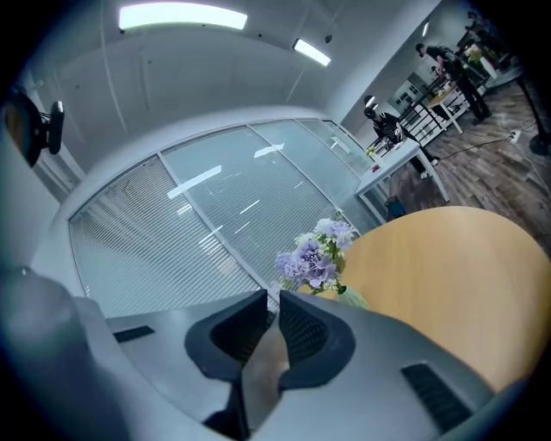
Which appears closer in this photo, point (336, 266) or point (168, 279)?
point (336, 266)

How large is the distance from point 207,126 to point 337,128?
2.70 meters

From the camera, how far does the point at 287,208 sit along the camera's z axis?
104.4 cm

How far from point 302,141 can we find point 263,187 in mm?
1037

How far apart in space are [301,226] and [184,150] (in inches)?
47.53

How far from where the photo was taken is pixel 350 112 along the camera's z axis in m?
2.39

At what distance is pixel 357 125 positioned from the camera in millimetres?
3061

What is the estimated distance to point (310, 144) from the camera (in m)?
1.59

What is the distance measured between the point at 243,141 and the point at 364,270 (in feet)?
4.65

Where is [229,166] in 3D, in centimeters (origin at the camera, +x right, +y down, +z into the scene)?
(-38.8, -46.3, 100.0)

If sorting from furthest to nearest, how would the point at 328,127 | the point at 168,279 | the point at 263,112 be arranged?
the point at 328,127
the point at 263,112
the point at 168,279

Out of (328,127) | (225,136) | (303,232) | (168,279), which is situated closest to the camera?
(168,279)

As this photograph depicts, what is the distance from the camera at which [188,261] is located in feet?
2.15

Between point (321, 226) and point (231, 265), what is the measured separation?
64.5 centimetres

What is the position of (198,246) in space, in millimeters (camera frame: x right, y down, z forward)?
(-468, 148, 710)

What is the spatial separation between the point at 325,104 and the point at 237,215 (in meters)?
3.52

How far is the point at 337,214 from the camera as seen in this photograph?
4.055ft

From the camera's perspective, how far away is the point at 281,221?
0.98 metres

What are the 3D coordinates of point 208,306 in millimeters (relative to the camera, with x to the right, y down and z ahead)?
(-42, 53, 68)

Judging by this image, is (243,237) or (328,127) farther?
(328,127)

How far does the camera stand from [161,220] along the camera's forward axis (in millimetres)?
671

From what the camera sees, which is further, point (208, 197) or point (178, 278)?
point (208, 197)

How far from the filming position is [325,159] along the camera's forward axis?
5.100ft
